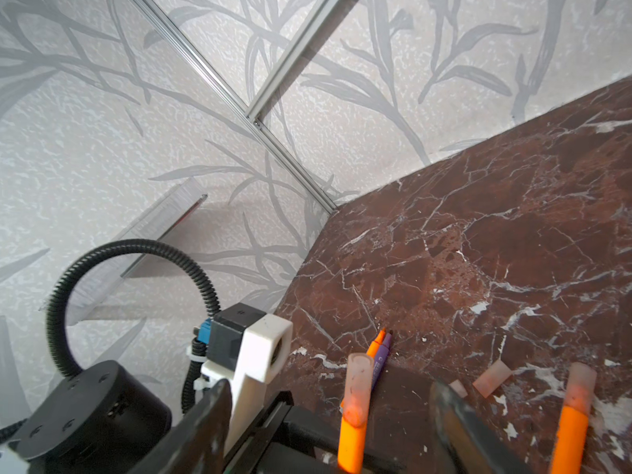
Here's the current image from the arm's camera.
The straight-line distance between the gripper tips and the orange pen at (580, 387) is 24 cm.
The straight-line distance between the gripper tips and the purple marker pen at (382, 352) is 31 cm.
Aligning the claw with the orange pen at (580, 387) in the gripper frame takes 20 cm right and 10 cm down.
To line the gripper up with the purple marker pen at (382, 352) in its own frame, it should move 8 cm right and 21 cm down.
